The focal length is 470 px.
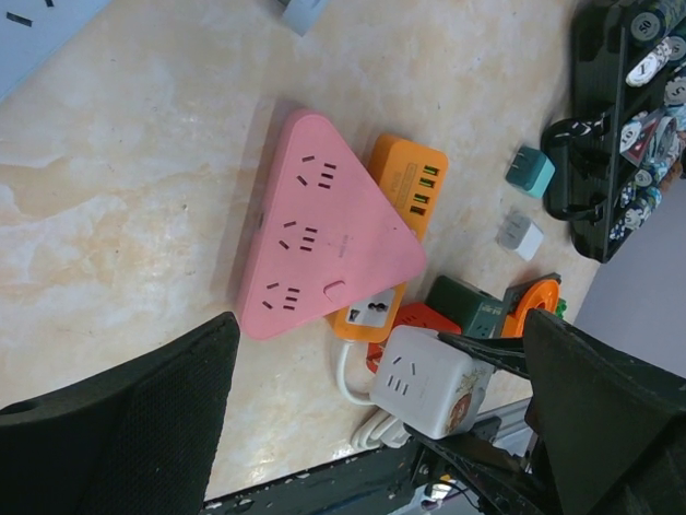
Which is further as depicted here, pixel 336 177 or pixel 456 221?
pixel 456 221

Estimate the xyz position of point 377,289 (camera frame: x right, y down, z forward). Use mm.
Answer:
(25, 22, 329)

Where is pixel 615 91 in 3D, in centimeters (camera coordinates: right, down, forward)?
(26.9, -16.4, 44.2)

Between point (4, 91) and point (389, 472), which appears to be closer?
point (4, 91)

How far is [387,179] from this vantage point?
1.104 ft

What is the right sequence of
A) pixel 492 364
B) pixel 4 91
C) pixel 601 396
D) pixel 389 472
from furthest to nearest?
pixel 389 472 → pixel 492 364 → pixel 4 91 → pixel 601 396

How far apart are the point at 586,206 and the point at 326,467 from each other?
41.7cm

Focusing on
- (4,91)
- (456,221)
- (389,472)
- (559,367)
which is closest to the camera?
(559,367)

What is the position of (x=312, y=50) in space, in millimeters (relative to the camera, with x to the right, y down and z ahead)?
(-18, -129, 297)

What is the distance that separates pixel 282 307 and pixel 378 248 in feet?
0.245

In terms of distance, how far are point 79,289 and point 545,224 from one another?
508 mm

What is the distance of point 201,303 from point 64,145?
0.406 ft

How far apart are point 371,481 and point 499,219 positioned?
1.103ft

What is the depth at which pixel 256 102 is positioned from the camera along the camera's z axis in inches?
11.32

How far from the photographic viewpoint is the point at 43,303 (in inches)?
10.26

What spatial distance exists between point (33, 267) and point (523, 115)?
0.423m

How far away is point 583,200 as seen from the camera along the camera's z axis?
542mm

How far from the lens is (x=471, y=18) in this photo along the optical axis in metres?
0.366

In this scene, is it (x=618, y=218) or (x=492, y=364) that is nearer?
(x=492, y=364)

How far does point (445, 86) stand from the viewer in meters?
0.379

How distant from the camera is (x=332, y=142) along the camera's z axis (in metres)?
0.285

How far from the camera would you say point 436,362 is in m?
0.290

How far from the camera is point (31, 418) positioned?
0.226 ft
